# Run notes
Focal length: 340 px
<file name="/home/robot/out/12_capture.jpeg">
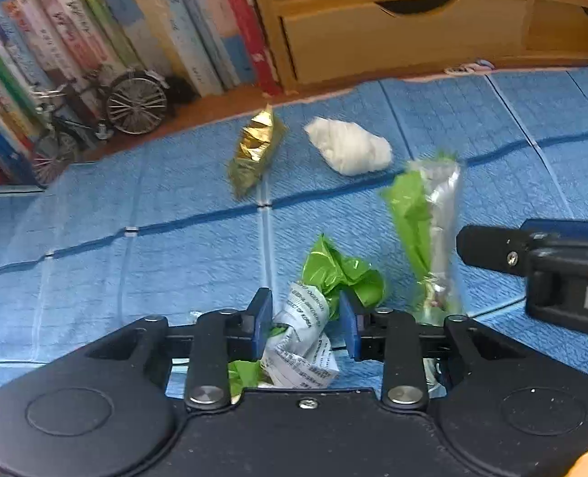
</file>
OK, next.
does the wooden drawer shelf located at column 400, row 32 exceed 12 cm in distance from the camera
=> yep
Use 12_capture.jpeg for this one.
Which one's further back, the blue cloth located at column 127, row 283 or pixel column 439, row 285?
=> the blue cloth located at column 127, row 283
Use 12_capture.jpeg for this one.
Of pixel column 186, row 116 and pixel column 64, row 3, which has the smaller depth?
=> pixel column 64, row 3
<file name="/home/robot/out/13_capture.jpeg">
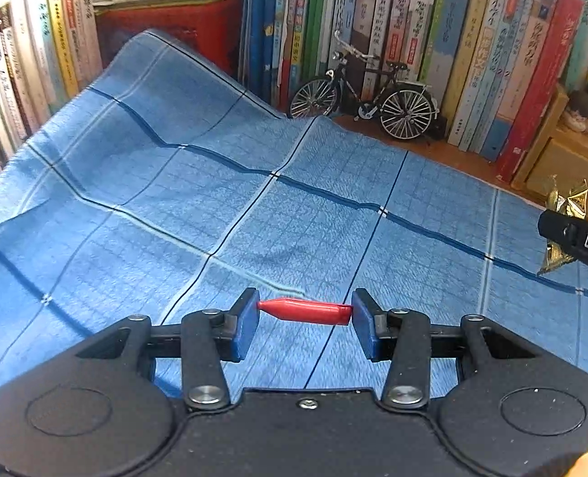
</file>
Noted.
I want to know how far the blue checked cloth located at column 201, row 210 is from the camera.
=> 29.3 cm
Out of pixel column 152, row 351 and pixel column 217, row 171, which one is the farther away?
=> pixel column 217, row 171
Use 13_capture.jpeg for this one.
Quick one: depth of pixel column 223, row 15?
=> 31.5 cm
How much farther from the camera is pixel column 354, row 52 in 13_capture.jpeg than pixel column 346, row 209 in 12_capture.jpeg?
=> 10.3 cm
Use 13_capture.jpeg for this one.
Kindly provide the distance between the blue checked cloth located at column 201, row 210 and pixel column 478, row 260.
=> 25.0 cm
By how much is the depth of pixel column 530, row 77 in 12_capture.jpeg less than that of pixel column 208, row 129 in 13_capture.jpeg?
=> 11.2 cm
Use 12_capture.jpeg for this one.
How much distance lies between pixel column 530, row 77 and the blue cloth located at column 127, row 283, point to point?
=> 39.8 cm
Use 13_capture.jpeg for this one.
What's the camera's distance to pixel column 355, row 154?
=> 34.1 cm
